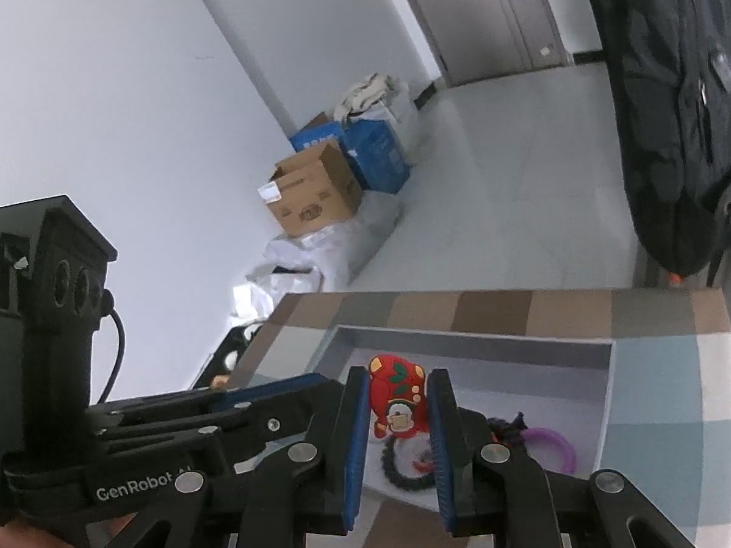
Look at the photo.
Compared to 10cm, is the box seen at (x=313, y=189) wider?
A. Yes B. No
A. Yes
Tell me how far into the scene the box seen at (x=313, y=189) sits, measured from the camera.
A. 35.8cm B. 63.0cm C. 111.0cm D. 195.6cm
C. 111.0cm
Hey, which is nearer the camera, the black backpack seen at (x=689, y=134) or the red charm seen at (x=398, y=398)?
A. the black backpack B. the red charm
B. the red charm
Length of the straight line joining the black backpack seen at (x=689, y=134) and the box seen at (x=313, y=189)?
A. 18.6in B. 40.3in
B. 40.3in
